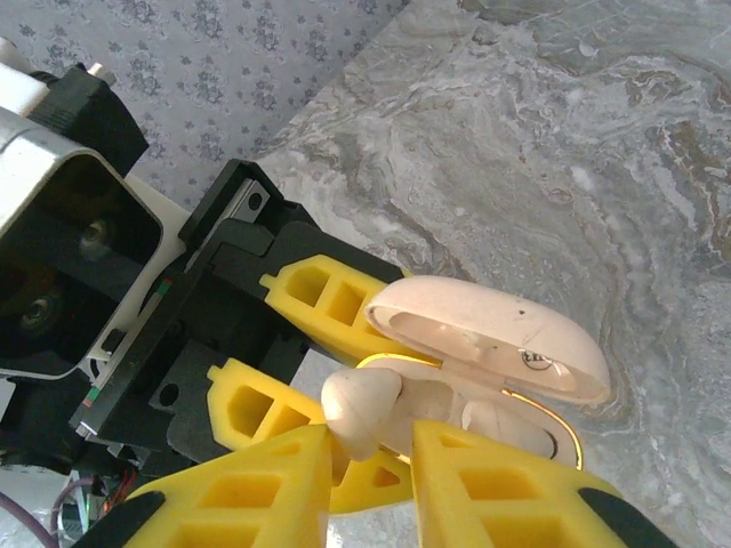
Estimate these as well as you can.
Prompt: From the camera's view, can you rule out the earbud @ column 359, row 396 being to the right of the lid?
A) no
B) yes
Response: B) yes

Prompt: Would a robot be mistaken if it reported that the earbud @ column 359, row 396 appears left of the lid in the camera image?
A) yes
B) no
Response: B) no

